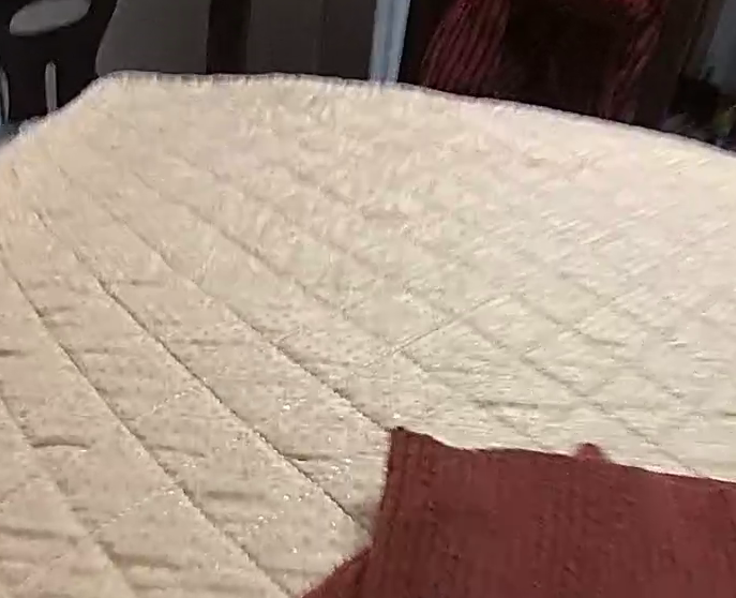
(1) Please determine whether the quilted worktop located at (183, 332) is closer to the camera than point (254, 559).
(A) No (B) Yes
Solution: (A) No
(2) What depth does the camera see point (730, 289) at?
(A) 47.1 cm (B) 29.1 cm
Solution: (B) 29.1 cm
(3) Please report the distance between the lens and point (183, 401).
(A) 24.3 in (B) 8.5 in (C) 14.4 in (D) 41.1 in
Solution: (B) 8.5 in
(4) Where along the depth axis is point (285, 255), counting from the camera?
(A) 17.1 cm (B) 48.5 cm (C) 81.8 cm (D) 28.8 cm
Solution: (D) 28.8 cm
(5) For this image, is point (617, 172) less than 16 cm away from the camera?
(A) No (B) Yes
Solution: (A) No
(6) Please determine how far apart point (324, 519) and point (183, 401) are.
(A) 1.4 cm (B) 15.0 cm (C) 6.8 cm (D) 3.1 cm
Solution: (C) 6.8 cm
